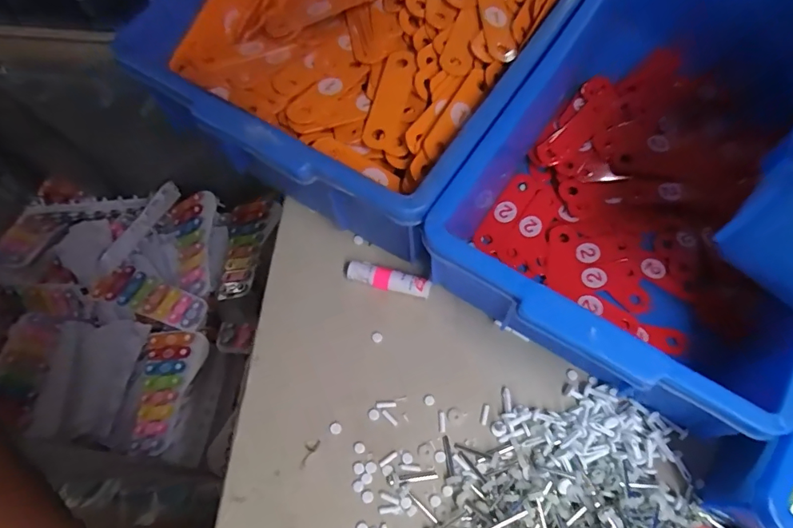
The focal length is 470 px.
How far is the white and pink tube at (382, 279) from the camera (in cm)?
36.8
